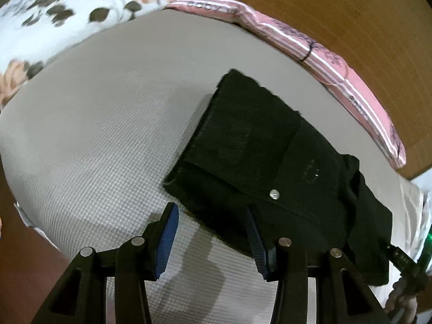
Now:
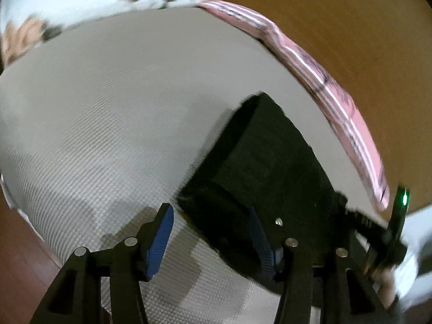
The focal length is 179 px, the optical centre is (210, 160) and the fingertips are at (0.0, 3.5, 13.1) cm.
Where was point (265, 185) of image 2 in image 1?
[245, 158]
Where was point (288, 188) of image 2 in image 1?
[277, 159]
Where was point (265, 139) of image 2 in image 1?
[236, 111]
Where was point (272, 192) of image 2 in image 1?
[257, 165]
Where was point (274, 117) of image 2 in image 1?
[244, 88]
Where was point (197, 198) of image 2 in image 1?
[183, 182]
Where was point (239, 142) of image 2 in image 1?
[207, 119]
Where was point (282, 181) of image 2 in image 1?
[266, 152]
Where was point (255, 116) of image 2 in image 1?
[222, 91]
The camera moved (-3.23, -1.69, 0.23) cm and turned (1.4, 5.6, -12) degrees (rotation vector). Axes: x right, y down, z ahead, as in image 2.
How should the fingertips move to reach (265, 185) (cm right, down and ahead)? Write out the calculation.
Same point in image 1: (245, 158)
Lens distortion: small
Corrected for the turn = (245, 158) rotated by (-1.4, -5.6, 12) degrees = (226, 168)
Parallax in x = 226 − 265 = -39 px
Pixels from centre = 226 − 210 = 16 px
Depth = (focal length × move right − pixels from centre × move ahead) / parallax = (179 × (-3.23) − 16 × 0.23) / (-39) = (-578.17 − 3.68) / (-39) = -581.85 / (-39) = 14.9 cm
Right of the camera ≈ 4.8 cm
Down from the camera ≈ 2.1 cm
From the fingertips = (right, down, depth) − fingertips = (4.8, 2.1, 14.9) − (0.0, 3.5, 13.1) = (4.8, -1.4, 1.8) cm
If I closed now, would that point be between the fingertips? no
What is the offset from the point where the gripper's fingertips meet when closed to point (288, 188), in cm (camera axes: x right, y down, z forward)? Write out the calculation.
Same point in image 1: (277, 159)
Lens distortion: too large to triangulate
Depth ≈ 17.7 cm
Right of the camera ≈ 8.3 cm
Down from the camera ≈ 2.9 cm
From the fingertips = (right, down, depth) − fingertips = (8.3, 2.9, 17.7) − (0.0, 3.5, 13.1) = (8.3, -0.6, 4.6) cm
If I closed now, would that point be between the fingertips? no
